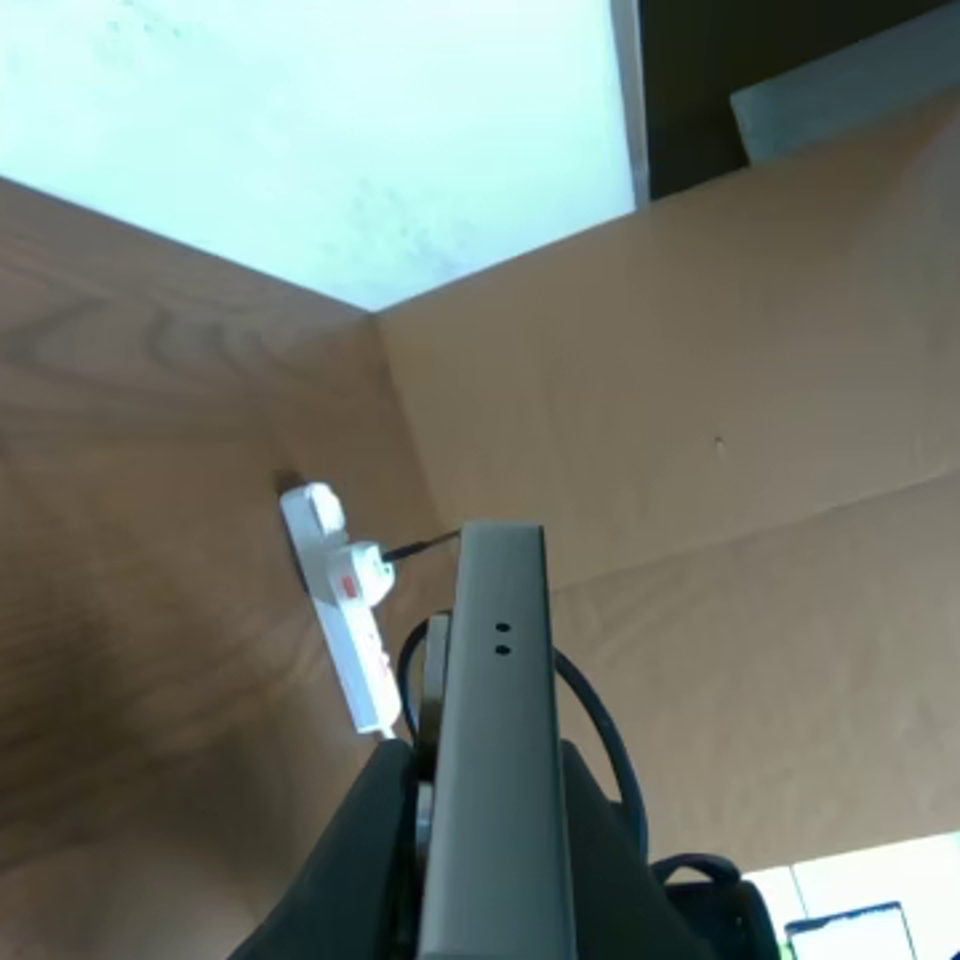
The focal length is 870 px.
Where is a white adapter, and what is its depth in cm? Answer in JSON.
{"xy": [348, 572], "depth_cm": 68.0}
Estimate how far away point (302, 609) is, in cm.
68.6
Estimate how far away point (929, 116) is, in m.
0.947
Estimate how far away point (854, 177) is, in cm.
96.9
